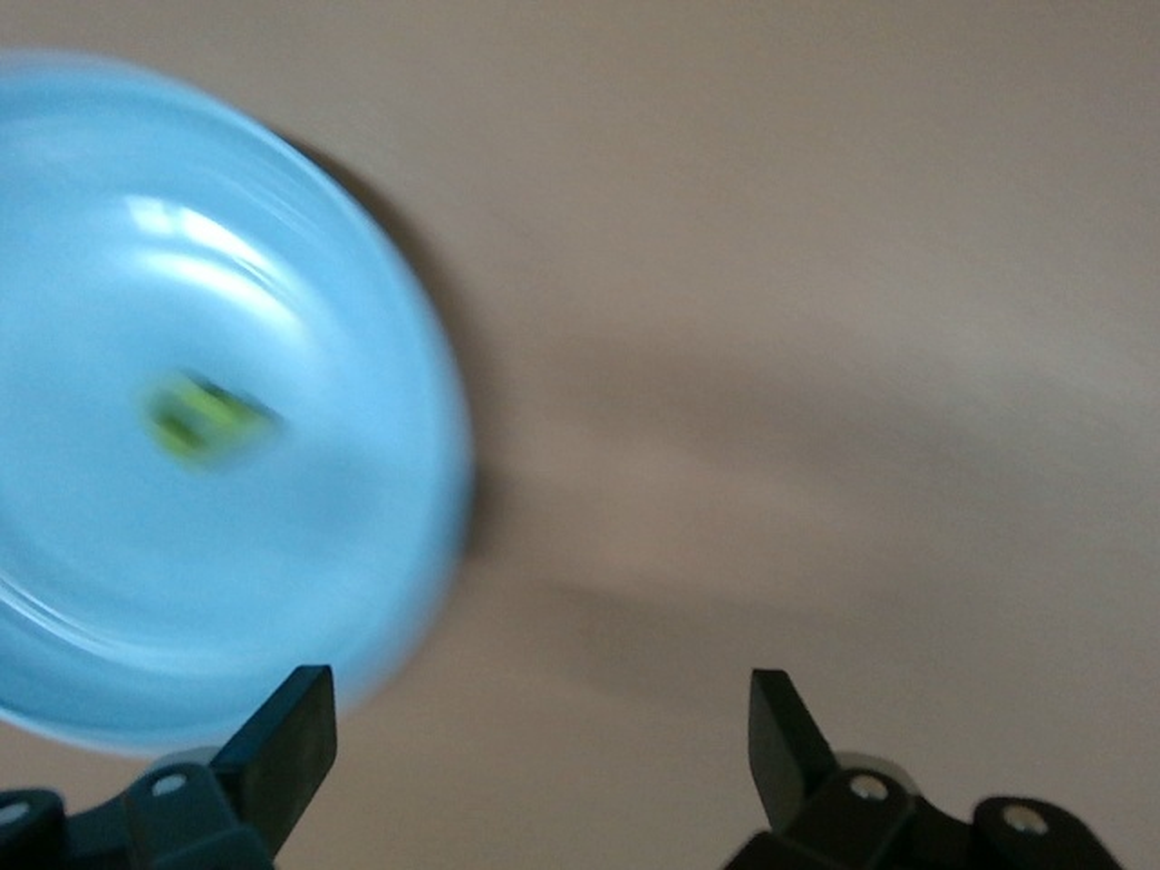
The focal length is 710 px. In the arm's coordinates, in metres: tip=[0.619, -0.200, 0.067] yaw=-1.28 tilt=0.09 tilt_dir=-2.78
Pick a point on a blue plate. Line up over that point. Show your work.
Blue plate: at (236, 461)
Going straight down, the gripper lands at: (553, 595)
Error right in the image ≈ -0.095 m
Error up in the image ≈ 0.049 m
Image right, in the arm's axes = (cos(yaw), sin(yaw)) = (cos(-1.28), sin(-1.28)) = (0.287, -0.958)
Image up, in the arm's axes = (-sin(yaw), cos(yaw)) = (0.958, 0.287)
Move = error right · image right + error up · image up = -0.095 · (0.287, -0.958) + 0.049 · (0.958, 0.287) = (0.020, 0.105) m
Goal = tip + move = (0.619, -0.200) + (0.020, 0.105) = (0.639, -0.095) m
Length of the move = √(0.020² + 0.105²) = 0.107 m
Lined up to begin with (within 0.02 m)? 0.107 ≥ 0.02, so no
